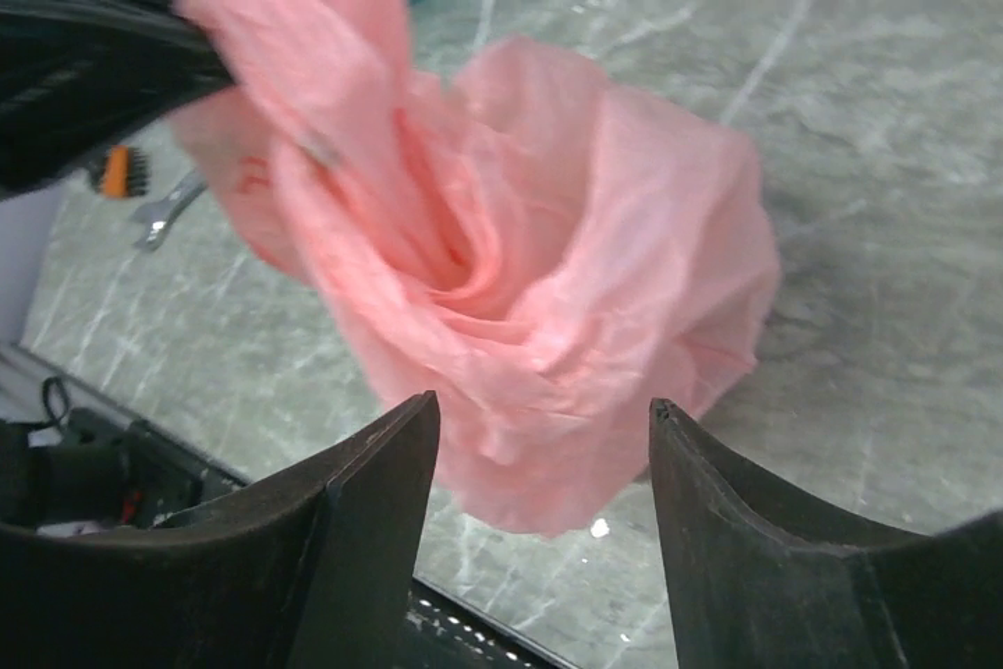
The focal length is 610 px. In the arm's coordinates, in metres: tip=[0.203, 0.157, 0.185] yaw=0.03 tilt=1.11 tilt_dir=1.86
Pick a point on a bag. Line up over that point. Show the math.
Bag: pixel (516, 222)
Going straight down, the gripper lands at: (564, 409)
Error right in the image ≈ -0.015 m
Error up in the image ≈ 0.054 m
Image right, in the arm's axes = (cos(yaw), sin(yaw)) = (cos(0.03), sin(0.03)) = (1.000, 0.030)
Image up, in the arm's axes = (-sin(yaw), cos(yaw)) = (-0.030, 1.000)
Move = error right · image right + error up · image up = -0.015 · (1.000, 0.030) + 0.054 · (-0.030, 1.000) = (-0.017, 0.054) m
Goal = tip + move = (0.203, 0.157) + (-0.017, 0.054) = (0.186, 0.211) m
Distance to move = √((-0.017)² + 0.054²) = 0.057 m
Lined up before moving (within 0.02 m)? 0.057 ≥ 0.02, so no
